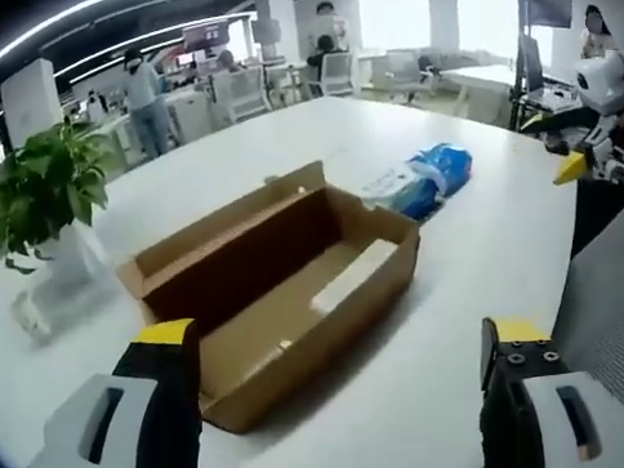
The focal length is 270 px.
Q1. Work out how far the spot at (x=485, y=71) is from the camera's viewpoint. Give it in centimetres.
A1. Around 196.3cm.

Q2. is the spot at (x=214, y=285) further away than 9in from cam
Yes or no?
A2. Yes.

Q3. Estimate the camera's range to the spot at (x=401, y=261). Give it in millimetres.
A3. Around 285mm.

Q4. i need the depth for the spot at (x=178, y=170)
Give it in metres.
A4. Around 0.761m.

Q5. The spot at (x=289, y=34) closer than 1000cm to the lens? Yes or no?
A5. Yes.

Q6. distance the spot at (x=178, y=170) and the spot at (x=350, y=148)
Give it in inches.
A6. Around 20.6in.

